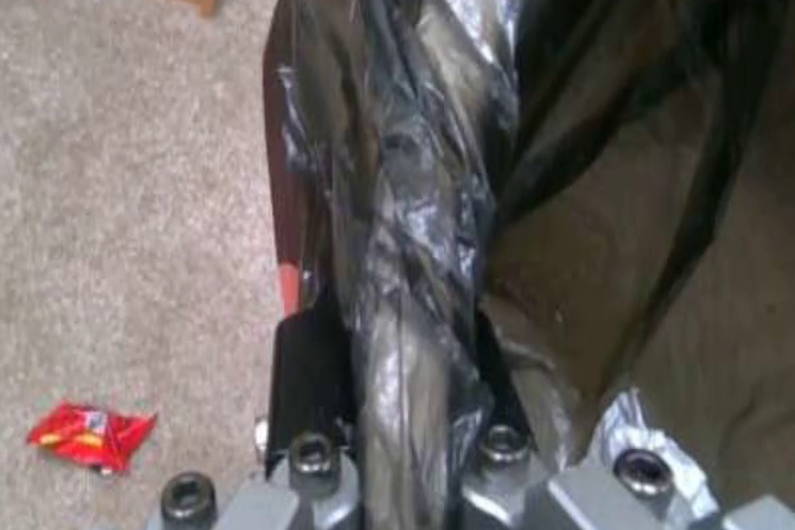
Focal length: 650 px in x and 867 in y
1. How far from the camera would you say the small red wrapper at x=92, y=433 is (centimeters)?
43.6 centimeters
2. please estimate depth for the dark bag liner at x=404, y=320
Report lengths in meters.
0.110 meters
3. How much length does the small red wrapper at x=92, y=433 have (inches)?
2.8 inches
